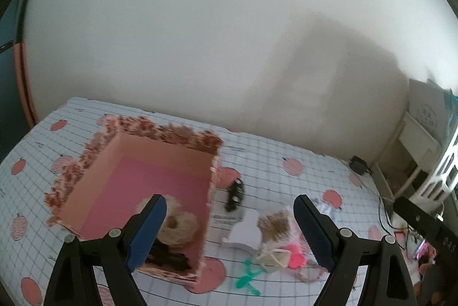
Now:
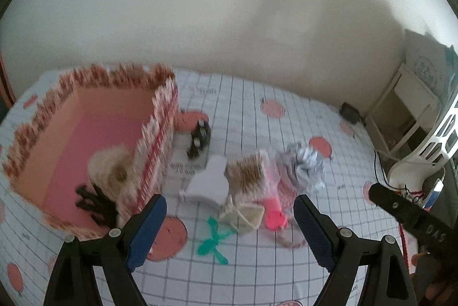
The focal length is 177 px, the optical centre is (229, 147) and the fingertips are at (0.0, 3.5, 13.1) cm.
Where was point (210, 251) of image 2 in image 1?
[245, 285]
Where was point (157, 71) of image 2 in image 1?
[206, 137]
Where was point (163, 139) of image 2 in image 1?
[214, 197]
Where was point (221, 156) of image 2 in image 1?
[254, 210]
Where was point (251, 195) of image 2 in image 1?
[279, 242]
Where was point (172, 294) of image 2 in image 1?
out of view
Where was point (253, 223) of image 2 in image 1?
[282, 263]
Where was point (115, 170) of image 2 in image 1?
[167, 219]
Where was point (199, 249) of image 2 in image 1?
[237, 284]
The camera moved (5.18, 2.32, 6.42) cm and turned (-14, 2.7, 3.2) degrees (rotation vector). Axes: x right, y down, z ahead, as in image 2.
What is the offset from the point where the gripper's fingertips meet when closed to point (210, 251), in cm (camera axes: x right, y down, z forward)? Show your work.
Match in image 1: (245, 285)
Lens distortion: too large to triangulate
Estimated depth ≈ 21.5 cm
Right of the camera ≈ -2.6 cm
Down from the camera ≈ 14.4 cm
Offset = (right, down, depth) - fingertips = (-2.6, 14.4, 21.5) - (0.0, 3.5, 13.1) = (-2.6, 10.9, 8.4) cm
Between the fingers? no
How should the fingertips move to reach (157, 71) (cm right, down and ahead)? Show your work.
Match in image 1: (206, 137)
Lens distortion: too large to triangulate
Estimated depth ≈ 24.5 cm
Right of the camera ≈ -11.4 cm
Down from the camera ≈ -12.0 cm
Offset = (right, down, depth) - fingertips = (-11.4, -12.0, 24.5) - (0.0, 3.5, 13.1) = (-11.4, -15.5, 11.4) cm
Between the fingers? no
